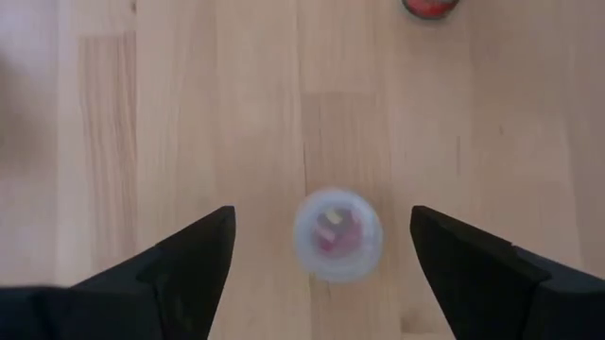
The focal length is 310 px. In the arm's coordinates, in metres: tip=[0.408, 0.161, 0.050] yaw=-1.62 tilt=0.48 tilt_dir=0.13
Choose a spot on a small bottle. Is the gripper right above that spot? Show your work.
Small bottle: pixel (337, 227)
Where the gripper would land: (331, 223)
Error right in the image ≈ 0.002 m
Error up in the image ≈ -0.001 m
Image right, in the arm's axes = (cos(yaw), sin(yaw)) = (cos(-1.62), sin(-1.62)) = (-0.049, -0.999)
Image up, in the arm's axes = (-sin(yaw), cos(yaw)) = (0.999, -0.049)
Move = error right × image right + error up × image up = 0.002 × (-0.049, -0.999) + (-0.001) × (0.999, -0.049) = (-0.001, -0.002) m
Target = tip + move = (0.408, 0.161) + (-0.001, -0.002) = (0.407, 0.159) m
Length of the move = √((-0.001)² + (-0.002)²) = 0.002 m
Lined up (within 0.02 m)? 0.002 < 0.02, so yes
